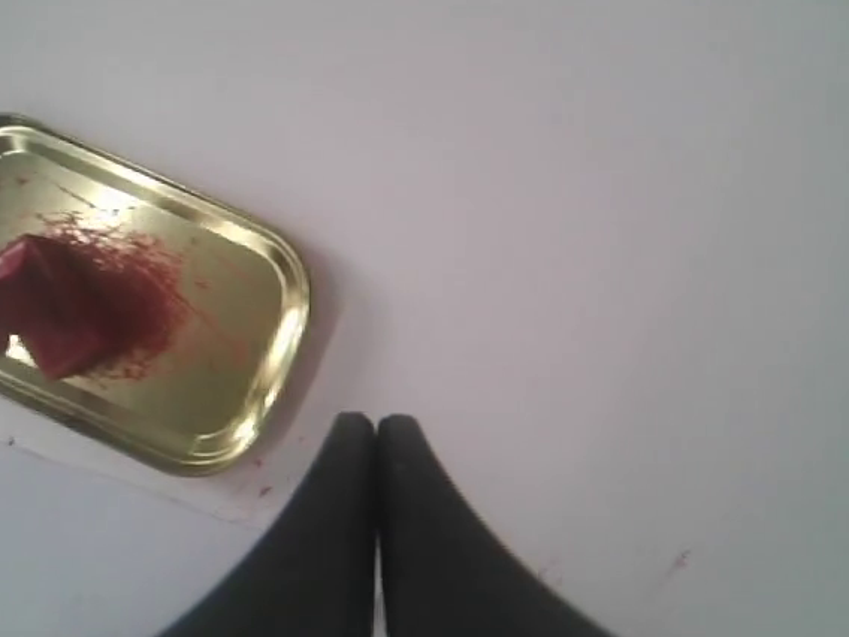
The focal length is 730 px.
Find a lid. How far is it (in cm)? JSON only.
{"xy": [239, 281], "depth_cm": 23.2}
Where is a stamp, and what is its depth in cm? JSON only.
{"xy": [24, 304], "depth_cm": 22.4}
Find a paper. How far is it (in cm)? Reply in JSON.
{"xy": [72, 580], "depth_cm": 23.7}
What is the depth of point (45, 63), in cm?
24.7
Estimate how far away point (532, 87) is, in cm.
23.0
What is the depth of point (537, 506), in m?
0.219
